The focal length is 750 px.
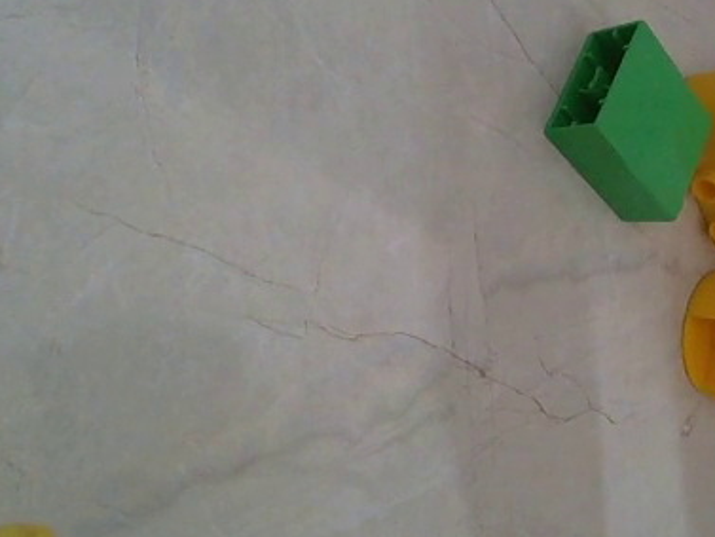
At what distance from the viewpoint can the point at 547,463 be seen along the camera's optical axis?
17.7cm

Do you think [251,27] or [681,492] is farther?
[681,492]

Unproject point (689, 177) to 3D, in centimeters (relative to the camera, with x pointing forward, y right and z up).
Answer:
(18.1, 8.4, 2.3)

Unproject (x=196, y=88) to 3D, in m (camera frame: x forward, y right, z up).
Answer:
(0.125, -0.026, 0.029)

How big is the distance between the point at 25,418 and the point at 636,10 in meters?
0.169

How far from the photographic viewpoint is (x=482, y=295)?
16.2 cm

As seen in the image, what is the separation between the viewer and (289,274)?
136 mm

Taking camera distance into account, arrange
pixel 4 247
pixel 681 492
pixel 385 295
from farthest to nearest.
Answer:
pixel 681 492 > pixel 385 295 > pixel 4 247

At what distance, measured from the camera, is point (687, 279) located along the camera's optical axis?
8.21 inches

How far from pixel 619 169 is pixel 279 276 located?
8.5 centimetres

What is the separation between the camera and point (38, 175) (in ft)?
0.368

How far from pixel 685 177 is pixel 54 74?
14.3 centimetres

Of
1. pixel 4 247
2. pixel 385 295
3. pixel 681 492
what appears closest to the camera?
pixel 4 247

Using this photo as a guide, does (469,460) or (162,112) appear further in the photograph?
(469,460)

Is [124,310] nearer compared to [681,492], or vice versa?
[124,310]

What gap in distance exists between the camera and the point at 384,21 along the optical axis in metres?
0.145

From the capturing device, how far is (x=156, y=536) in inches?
4.87

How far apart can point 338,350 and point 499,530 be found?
0.209ft

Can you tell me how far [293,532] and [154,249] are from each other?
0.189 feet

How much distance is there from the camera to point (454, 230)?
15.7 cm

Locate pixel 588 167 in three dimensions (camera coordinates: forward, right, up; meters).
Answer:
(0.175, 0.056, 0.024)

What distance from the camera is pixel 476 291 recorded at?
162mm

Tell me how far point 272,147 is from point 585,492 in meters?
0.120
